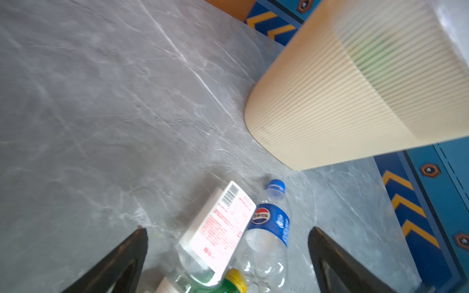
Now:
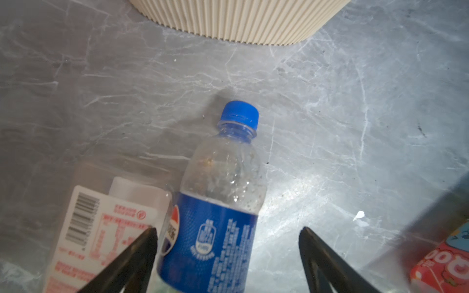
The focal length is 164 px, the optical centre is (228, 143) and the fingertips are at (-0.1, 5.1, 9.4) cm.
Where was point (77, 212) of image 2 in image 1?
[229, 191]
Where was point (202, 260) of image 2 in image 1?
[280, 227]
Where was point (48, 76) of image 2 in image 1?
[206, 130]
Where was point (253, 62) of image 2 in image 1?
[280, 169]
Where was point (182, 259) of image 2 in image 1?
[273, 224]
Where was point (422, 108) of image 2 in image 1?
[334, 221]
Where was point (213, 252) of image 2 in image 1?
[283, 226]
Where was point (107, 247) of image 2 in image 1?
[237, 212]
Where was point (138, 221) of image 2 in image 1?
[249, 206]
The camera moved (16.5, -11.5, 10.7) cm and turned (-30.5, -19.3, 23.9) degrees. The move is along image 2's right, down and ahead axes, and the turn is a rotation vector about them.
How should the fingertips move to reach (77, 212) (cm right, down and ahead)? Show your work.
In image 1: (229, 191)
Lens distortion: small
Without the rotation = (229, 191) rotated by (30.5, 19.3, -23.9) degrees = (288, 86)
Disparity in x = 288 - 77 = 211 px
Pixels from centre = 288 - 228 = 60 px
Depth = (focal length · move right - pixels from centre · move ahead) / disparity = (164 · 16.5 - 60 · 10.7) / 211 = (2706 - 642) / 211 = 2064 / 211 = 9.8 cm
Right of the camera ≈ -9.0 cm
Down from the camera ≈ 3.8 cm
Offset = (right, down, depth) - fingertips = (-9.0, 3.8, 9.8) - (-0.1, 5.1, 9.4) = (-8.9, -1.3, 0.4) cm
Between the fingers? no
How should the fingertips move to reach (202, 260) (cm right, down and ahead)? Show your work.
In image 1: (280, 227)
Lens distortion: small
Without the rotation = (280, 227) rotated by (30.5, 19.3, -23.9) degrees = (359, 98)
Disparity in y = 98 - 260 = -162 px
Pixels from centre = 98 - 143 = -45 px
Depth = (focal length · move down - pixels from centre · move ahead) / disparity = (164 · (-11.5) - (-45) · 10.7) / (-162) = (-1886 - (-481.5)) / (-162) = -1404.5 / (-162) = 8.7 cm
Right of the camera ≈ -1.4 cm
Down from the camera ≈ 5.8 cm
Offset = (right, down, depth) - fingertips = (-1.4, 5.8, 8.7) - (-0.1, 5.1, 9.4) = (-1.3, 0.7, -0.7) cm
Between the fingers? yes
